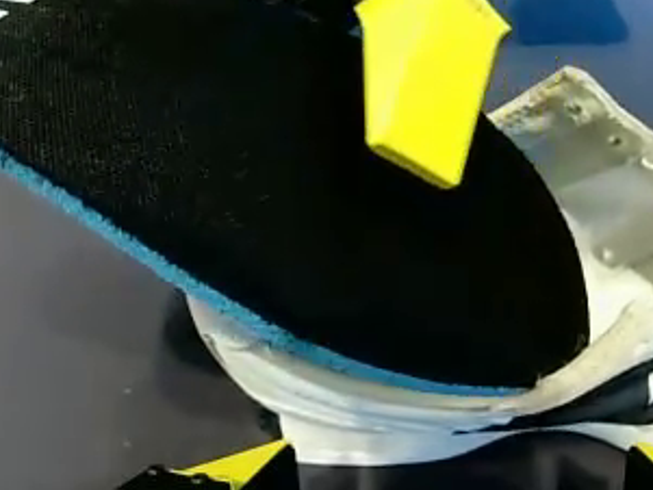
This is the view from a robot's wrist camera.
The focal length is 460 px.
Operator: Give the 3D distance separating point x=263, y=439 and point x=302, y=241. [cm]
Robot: Around 15.5 cm, point to point.
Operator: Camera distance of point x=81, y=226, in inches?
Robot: Its depth is about 11.9 in.
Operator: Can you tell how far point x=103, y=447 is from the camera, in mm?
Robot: Close to 208 mm.
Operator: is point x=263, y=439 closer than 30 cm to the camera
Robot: yes
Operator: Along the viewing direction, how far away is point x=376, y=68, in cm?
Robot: Its depth is about 7.4 cm.
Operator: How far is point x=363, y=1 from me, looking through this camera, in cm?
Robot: The depth is 8.0 cm.
